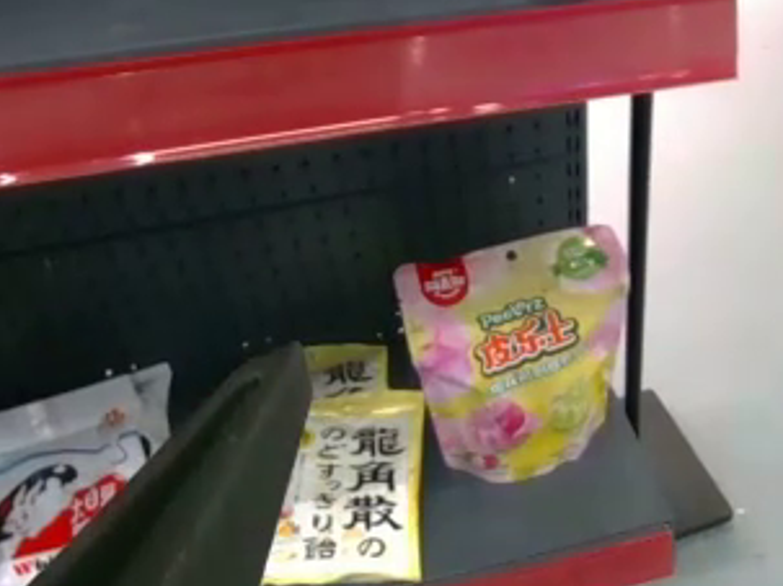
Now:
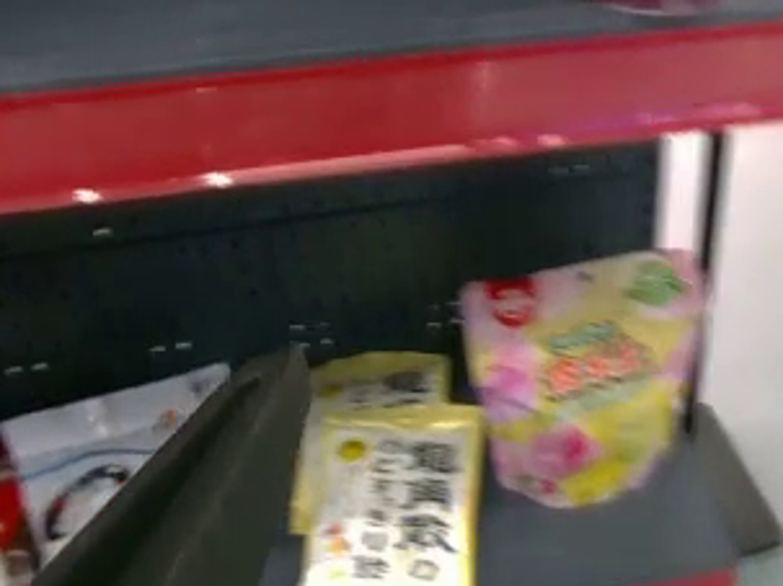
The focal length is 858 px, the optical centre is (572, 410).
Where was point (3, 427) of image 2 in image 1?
out of view
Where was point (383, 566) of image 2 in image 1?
[332, 546]
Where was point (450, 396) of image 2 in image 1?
[392, 382]
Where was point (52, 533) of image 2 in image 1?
[0, 534]
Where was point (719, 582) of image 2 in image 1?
[659, 542]
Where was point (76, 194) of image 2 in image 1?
[4, 178]
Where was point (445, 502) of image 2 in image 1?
[391, 482]
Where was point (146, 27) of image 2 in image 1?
[66, 18]
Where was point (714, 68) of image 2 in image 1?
[607, 40]
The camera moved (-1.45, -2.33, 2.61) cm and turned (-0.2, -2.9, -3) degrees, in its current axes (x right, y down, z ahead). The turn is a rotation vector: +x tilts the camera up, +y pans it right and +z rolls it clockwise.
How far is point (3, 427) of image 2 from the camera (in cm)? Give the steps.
In image 1: out of view, so can't triangulate
Depth ≈ 67.8 cm
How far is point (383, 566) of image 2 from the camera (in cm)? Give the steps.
In image 1: (332, 546)
Lens distortion: small
Without the rotation = (332, 546) rotated by (0.2, 2.9, 3) degrees = (372, 530)
Disparity in y = 530 - 566 = -36 px
Pixels from centre = 530 - 410 = 120 px
Depth = (focal length · move down - pixels from centre · move ahead) / disparity = (858 · (-2.33) - 120 · 2.61) / (-36) = (-1999.14 - 313.2) / (-36) = -2312.34 / (-36) = 64.2 cm
